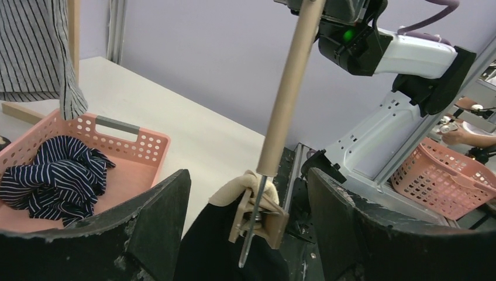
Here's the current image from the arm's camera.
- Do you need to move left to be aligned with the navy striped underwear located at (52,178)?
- yes
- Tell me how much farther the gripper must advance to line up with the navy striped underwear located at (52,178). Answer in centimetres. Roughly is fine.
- 10 centimeters
